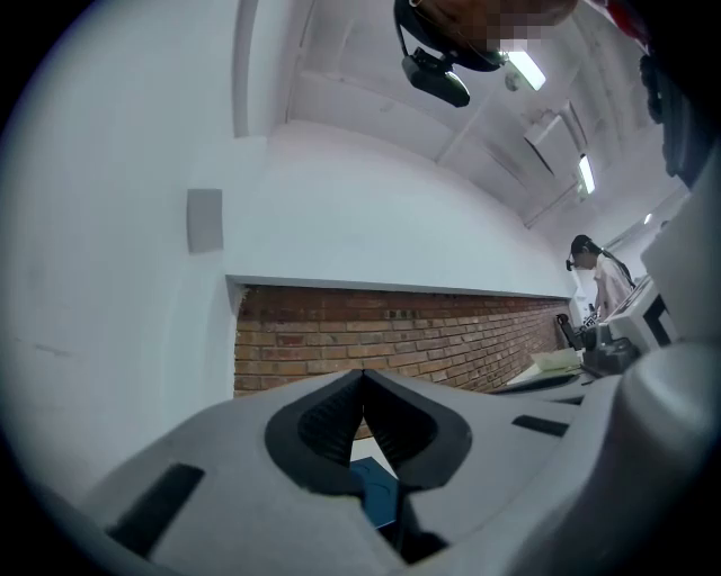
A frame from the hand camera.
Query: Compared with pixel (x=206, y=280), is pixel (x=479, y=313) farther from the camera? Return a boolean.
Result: True
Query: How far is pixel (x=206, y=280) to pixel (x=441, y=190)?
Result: ~177.8cm.
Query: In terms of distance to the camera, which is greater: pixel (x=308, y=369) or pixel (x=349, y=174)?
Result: Pixel (x=349, y=174).
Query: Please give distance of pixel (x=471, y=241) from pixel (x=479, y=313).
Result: ~55.9cm.
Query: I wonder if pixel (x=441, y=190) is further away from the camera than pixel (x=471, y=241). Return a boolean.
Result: True
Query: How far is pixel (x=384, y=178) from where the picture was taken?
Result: ~110.3cm.
